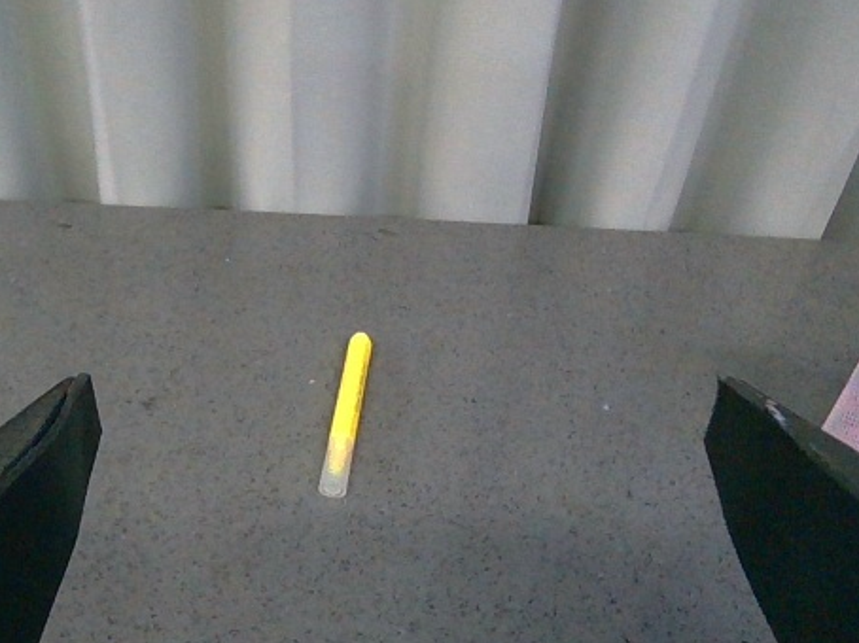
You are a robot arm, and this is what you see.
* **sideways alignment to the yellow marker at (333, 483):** left: 0.5cm
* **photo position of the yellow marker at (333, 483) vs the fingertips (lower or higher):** lower
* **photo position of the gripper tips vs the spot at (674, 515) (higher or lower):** higher
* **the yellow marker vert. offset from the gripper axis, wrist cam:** down: 25.3cm
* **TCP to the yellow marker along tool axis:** 22.0cm
